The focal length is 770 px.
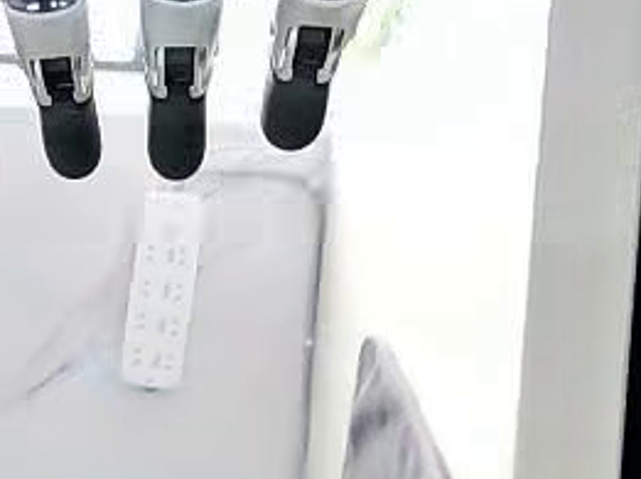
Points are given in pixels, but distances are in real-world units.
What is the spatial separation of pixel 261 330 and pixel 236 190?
16.1cm

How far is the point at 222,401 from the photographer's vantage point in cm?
86.9

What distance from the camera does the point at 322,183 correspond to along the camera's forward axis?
35.19 inches

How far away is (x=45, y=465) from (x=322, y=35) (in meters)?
0.801

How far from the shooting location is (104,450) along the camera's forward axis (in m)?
0.851

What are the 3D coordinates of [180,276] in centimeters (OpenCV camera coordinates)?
(-15.8, 4.2, 87.0)

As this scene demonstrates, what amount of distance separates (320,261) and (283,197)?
8.3 centimetres

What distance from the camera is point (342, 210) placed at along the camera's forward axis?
81.6 centimetres

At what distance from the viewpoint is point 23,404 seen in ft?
2.762

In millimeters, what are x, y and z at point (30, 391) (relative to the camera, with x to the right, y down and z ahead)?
(-330, 176, 844)

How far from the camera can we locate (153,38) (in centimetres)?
16.4

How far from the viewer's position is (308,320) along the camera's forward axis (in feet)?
2.903

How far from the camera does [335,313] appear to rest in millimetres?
814

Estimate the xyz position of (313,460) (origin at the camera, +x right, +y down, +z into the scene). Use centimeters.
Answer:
(-1.0, 24.0, 86.0)

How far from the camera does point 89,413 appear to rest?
0.851m
